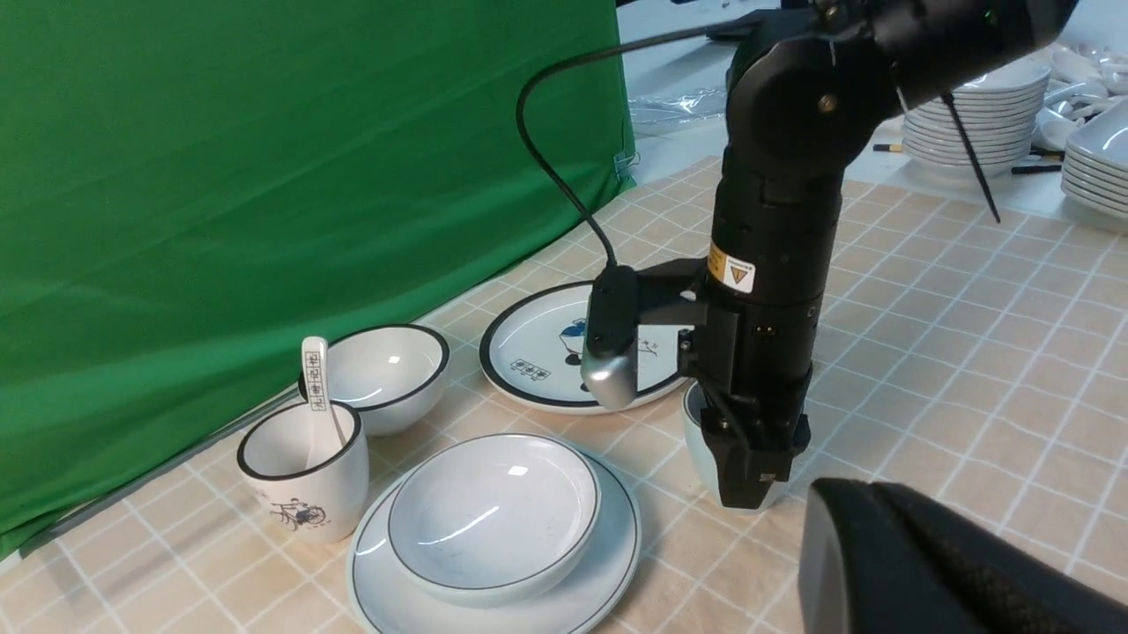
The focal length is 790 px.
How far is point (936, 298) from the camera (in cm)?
69.4
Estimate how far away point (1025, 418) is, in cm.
55.3
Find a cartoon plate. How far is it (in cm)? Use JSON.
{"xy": [530, 353], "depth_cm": 67.7}
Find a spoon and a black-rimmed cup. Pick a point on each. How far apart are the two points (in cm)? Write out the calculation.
Spoon: at (327, 446), depth: about 53.2 cm
Black-rimmed cup: at (311, 496), depth: about 48.1 cm
Difference in the image plane: about 2.3 cm
Depth difference = 53.2 - 48.1 = 5.1 cm
Distance = sqrt(difference in the image plane^2 + depth difference^2) = sqrt(2.3^2 + 5.1^2) = 5.6 cm
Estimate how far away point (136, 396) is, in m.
0.595
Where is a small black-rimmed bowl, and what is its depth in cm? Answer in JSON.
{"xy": [389, 359], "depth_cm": 63.8}
